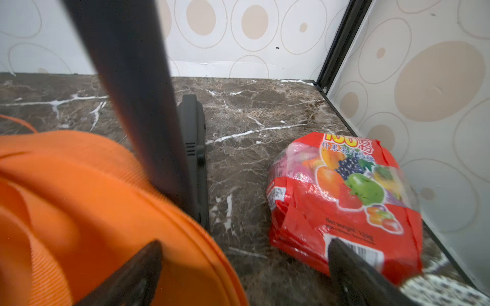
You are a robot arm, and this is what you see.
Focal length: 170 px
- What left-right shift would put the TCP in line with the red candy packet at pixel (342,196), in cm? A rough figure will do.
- Centering the tool tip on the red candy packet at pixel (342,196) calls for a sideways translation of 10 cm right.
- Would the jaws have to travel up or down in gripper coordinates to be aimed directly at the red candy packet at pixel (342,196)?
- In the end effector's frame, the vertical direction toward the red candy packet at pixel (342,196) is down.
